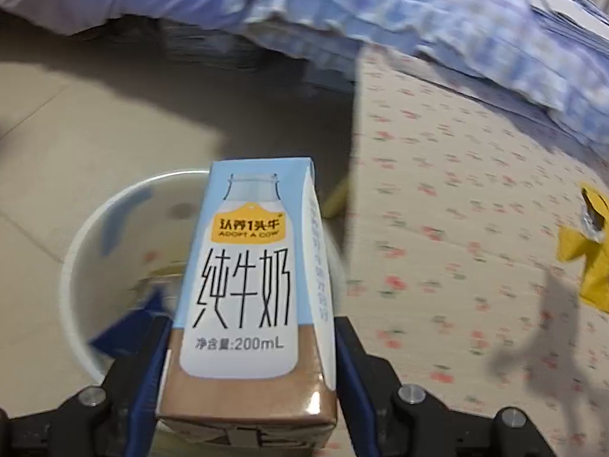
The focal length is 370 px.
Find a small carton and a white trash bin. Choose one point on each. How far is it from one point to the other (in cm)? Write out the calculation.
Small carton: at (250, 356), depth ≈ 9.1 cm
White trash bin: at (132, 246), depth ≈ 29.0 cm
Offset across the image ≈ 10.0 cm
Depth offset = 29.0 - 9.1 = 19.9 cm
Straight-line distance = √(offset across the image² + depth offset²) = √(10.0² + 19.9²) = 22.3 cm
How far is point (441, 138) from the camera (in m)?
0.328
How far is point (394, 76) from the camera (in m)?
0.388
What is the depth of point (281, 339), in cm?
9.4
